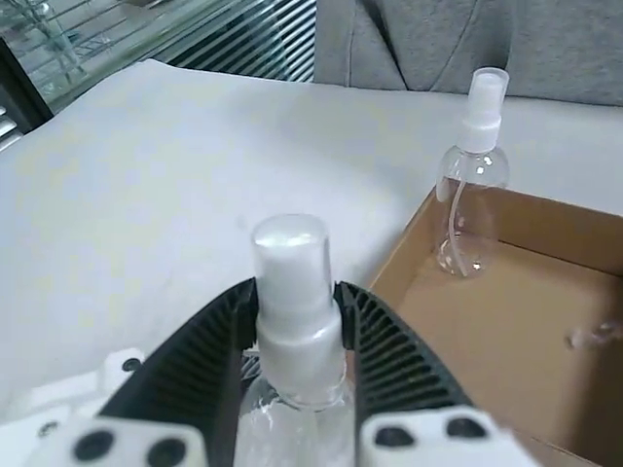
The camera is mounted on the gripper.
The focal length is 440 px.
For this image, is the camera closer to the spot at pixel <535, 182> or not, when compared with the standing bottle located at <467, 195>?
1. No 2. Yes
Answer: 1
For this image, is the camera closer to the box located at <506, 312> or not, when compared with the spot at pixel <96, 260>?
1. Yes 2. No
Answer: 1
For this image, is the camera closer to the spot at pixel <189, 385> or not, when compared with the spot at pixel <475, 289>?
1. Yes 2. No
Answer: 1
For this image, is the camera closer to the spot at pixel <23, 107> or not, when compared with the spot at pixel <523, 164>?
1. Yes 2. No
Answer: 2
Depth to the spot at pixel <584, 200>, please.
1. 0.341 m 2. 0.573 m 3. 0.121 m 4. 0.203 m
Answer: 1
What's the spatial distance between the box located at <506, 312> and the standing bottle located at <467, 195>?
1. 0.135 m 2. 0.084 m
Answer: 2
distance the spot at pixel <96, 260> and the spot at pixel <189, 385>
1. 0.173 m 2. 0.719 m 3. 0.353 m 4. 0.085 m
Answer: 3
